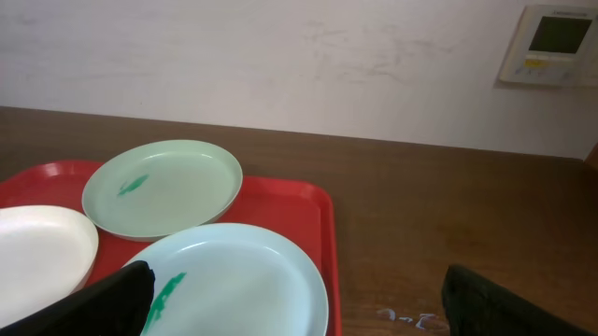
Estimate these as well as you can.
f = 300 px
<question>how far between the surface at (127,103) and the surface at (428,63)
(in inches) Just the number.</question>
<answer>23.3</answer>
<question>As seen in the photo, which lies farther from the camera: the surface at (21,292) or the surface at (448,293)?</question>
<answer>surface at (21,292)</answer>
<question>what depth is the surface at (56,38) at
(in inches) Just the number.</question>
<answer>22.1</answer>
<question>Does the surface at (56,147) appear deeper in the image than the surface at (127,103)? True or false?</question>
<answer>false</answer>
<question>From this vantage point, how far off is the surface at (189,27) (inches)? Just the number.</question>
<answer>21.2</answer>
<question>Give the depth of the surface at (428,63) relative to the camera. (in inches) Just the number.</question>
<answer>21.6</answer>
